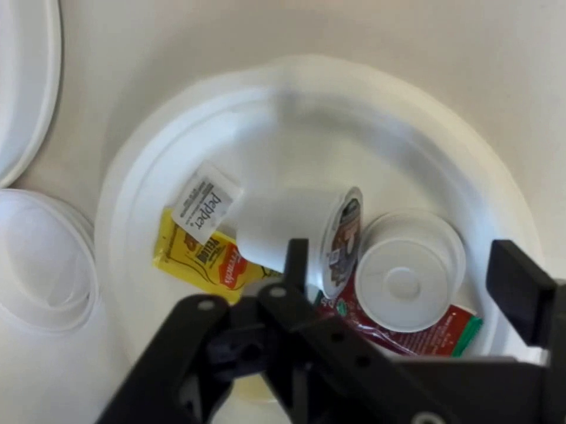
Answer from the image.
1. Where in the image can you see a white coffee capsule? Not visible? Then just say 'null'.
x=404, y=286
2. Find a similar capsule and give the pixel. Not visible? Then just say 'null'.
x=290, y=227
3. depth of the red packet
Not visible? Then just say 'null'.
about 20 cm
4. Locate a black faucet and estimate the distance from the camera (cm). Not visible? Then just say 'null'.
null
